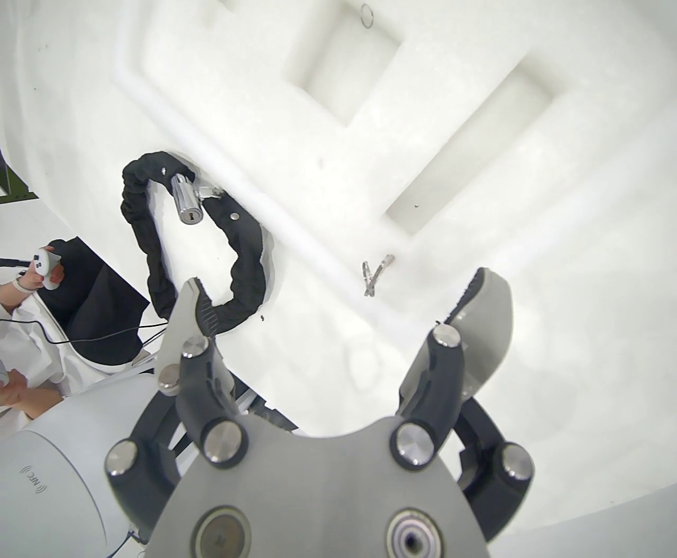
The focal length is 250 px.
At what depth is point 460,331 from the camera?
0.278 feet

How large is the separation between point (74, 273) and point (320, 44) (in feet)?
2.77

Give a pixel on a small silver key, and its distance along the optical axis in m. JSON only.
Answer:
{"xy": [371, 286], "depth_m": 0.159}

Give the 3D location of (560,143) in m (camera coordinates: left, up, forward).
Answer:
(-0.103, 0.056, 0.103)

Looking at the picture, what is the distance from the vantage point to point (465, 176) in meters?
0.13

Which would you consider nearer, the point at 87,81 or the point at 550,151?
the point at 550,151

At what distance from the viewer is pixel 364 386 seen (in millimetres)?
257

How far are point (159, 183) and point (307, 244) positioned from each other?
206 mm

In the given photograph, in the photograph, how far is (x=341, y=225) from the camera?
160 millimetres

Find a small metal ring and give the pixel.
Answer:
(365, 14)

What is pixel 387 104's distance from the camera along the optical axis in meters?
0.13

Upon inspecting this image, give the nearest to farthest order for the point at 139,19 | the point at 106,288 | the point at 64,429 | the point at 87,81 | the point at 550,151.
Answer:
1. the point at 550,151
2. the point at 139,19
3. the point at 87,81
4. the point at 64,429
5. the point at 106,288

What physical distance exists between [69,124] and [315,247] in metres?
0.38

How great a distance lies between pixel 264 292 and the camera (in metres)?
0.24

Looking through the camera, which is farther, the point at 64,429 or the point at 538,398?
the point at 64,429

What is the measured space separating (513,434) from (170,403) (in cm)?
27.2

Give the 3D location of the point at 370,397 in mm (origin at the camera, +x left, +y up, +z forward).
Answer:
(-42, -136, 260)

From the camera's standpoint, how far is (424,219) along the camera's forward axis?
0.14 m

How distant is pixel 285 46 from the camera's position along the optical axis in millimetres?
135
